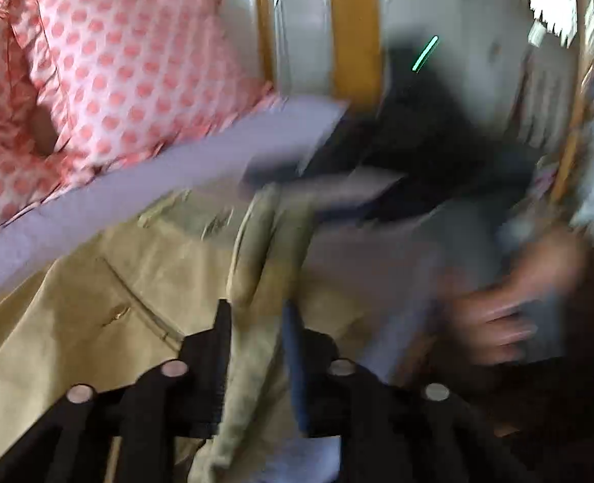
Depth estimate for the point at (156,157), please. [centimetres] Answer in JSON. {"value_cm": 43.4}
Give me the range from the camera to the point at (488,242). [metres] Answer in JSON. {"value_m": 0.149}
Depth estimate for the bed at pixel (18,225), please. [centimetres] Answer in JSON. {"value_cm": 29.4}
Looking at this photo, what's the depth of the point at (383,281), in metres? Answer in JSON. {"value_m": 0.221}
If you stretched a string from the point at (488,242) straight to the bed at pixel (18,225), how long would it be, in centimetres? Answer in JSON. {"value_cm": 49.4}
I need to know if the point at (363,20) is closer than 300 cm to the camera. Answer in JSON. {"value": true}
